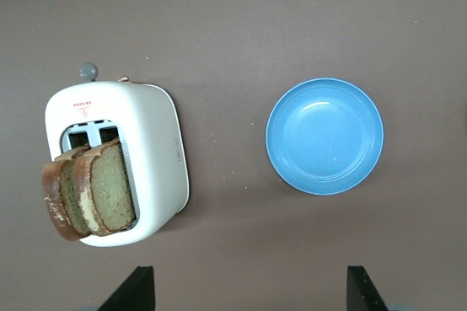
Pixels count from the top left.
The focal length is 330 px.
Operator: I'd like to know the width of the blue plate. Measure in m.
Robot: about 0.198 m
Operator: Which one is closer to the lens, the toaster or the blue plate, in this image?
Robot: the toaster
